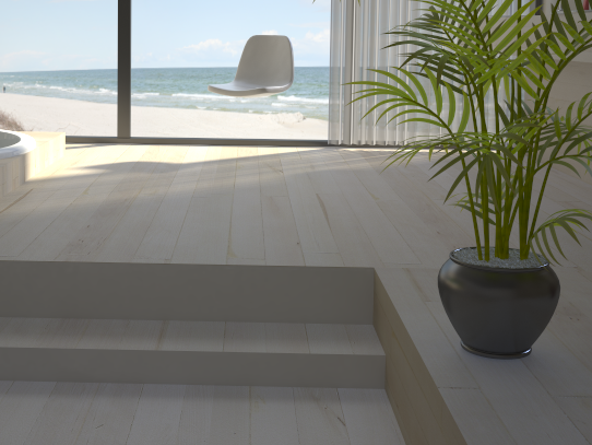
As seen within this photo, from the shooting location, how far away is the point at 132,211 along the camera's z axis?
12.1ft

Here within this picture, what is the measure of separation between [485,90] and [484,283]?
58 cm

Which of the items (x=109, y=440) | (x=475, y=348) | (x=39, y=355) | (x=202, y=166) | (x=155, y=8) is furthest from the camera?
(x=155, y=8)

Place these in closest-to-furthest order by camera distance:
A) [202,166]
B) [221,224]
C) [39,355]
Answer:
[39,355] → [221,224] → [202,166]

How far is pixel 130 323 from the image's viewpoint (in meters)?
2.89

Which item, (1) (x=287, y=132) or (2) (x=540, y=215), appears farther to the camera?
(1) (x=287, y=132)

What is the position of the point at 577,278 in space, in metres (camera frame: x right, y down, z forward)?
(0.80, 0.15, 2.88)

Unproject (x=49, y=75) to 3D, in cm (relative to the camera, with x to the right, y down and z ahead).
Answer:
(-401, -236, 1536)

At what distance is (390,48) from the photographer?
5.69 meters

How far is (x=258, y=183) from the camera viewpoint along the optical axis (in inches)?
175

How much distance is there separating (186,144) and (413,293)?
3.36 meters

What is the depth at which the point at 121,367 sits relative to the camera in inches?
105

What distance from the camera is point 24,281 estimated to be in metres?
2.88

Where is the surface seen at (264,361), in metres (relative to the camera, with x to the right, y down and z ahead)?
(-0.09, 0.37, 2.68)

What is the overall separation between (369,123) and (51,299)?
126 inches

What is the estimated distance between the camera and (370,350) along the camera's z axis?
8.94 feet

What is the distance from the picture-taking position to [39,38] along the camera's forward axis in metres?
15.2

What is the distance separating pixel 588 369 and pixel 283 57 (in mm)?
3547

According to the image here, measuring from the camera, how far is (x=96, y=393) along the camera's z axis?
102 inches

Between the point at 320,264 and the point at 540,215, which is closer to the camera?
the point at 320,264

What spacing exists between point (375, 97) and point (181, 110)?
1058cm

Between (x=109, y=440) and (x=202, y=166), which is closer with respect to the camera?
(x=109, y=440)

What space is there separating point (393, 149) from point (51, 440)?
151 inches
